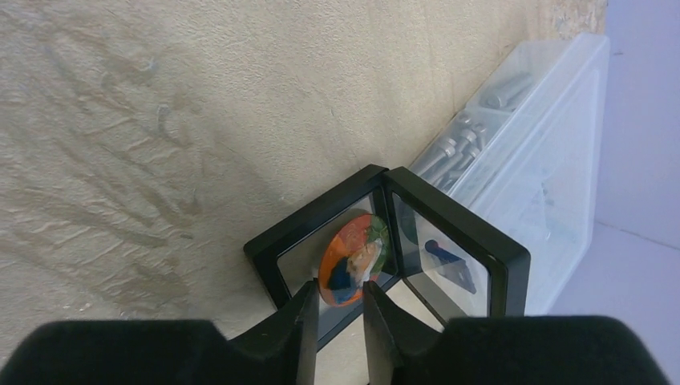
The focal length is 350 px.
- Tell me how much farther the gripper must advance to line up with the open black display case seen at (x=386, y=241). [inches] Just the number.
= 0.7
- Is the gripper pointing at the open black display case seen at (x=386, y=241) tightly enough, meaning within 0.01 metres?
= nope
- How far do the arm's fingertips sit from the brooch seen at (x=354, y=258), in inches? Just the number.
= 0.5
